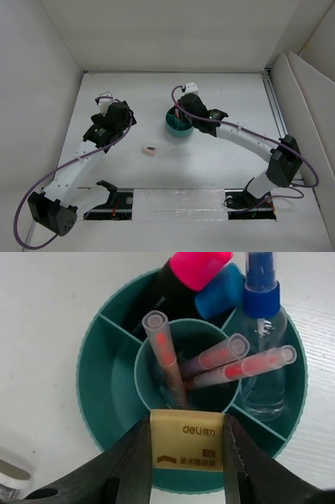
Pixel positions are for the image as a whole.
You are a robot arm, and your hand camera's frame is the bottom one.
Question: Pick the nearer of the tan block at (187,446) and the pink-capped marker at (198,259).
Answer: The tan block

Question: Pick the nearer of the spot at pixel (259,482) and the blue-capped marker at (220,293).
Answer: The spot at pixel (259,482)

Question: Pick the nearer of the spot at pixel (84,407) and the spot at pixel (58,377).
Answer: The spot at pixel (84,407)

Question: Pick the nearer of the spot at pixel (154,429) and the spot at pixel (68,438).
Answer: The spot at pixel (154,429)

